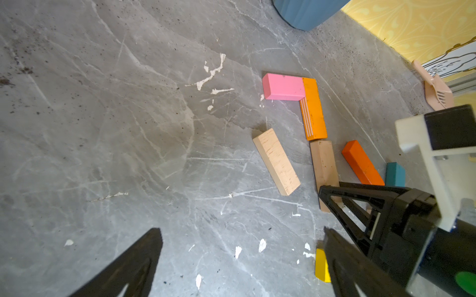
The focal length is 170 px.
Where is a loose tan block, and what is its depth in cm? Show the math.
Pixel: (276, 160)
Edges: (262, 133), (292, 192)
Apparent size = sqrt((292 - 262)^2 + (192 - 133)^2) = 66 px
Actual size ≈ 7.5 cm
Depth = focal length * actual size / apparent size = 170 * 7.5 / 66 = 19.3 cm
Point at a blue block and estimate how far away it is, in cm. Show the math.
Pixel: (396, 175)
Edges: (385, 174), (405, 174)
Apparent size = 405 - 385 = 20 px
Actual size ≈ 3.5 cm
Depth = focal length * actual size / apparent size = 170 * 3.5 / 20 = 29.8 cm
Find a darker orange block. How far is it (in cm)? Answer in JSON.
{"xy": [361, 163], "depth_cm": 26.2}
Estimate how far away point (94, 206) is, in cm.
13.4
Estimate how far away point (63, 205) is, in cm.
12.7
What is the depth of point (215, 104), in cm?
19.4
